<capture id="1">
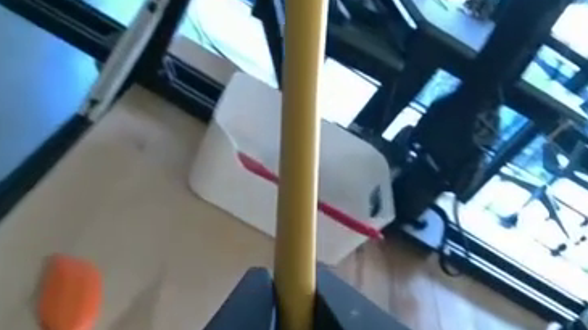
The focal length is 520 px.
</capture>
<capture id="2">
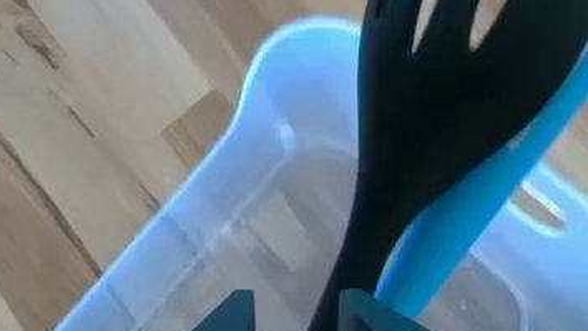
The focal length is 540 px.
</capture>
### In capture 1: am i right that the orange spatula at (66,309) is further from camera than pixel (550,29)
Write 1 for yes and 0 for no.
0

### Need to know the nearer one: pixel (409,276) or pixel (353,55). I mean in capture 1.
pixel (409,276)

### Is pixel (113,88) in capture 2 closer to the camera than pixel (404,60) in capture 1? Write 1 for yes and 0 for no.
1

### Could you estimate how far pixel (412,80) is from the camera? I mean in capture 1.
106.2 centimetres

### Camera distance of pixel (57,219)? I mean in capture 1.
38.7 centimetres

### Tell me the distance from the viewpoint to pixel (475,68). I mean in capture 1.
55.6 centimetres

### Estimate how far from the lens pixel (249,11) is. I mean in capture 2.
24.3 centimetres

